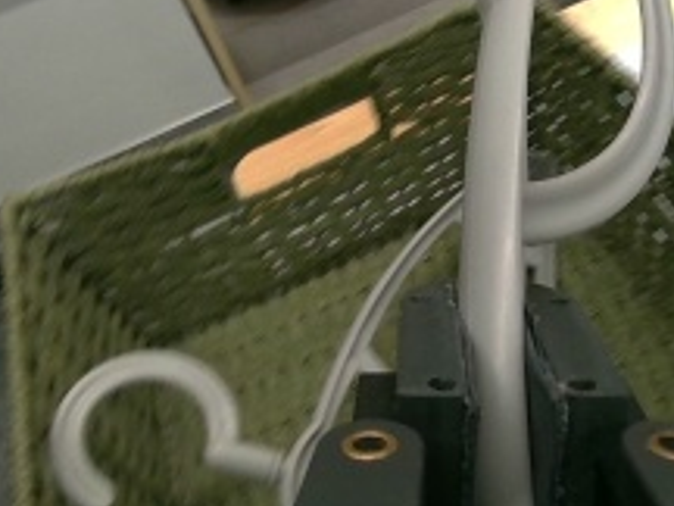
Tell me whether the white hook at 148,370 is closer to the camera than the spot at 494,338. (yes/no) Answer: no
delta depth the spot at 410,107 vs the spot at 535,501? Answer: ~26.5 cm
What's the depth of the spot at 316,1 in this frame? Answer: ~180.7 cm
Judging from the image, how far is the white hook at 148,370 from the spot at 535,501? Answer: ~20.6 cm
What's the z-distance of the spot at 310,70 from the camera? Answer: ~161.7 cm
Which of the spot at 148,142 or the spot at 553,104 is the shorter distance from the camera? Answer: the spot at 553,104
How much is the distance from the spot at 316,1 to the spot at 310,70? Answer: ~29.3 cm
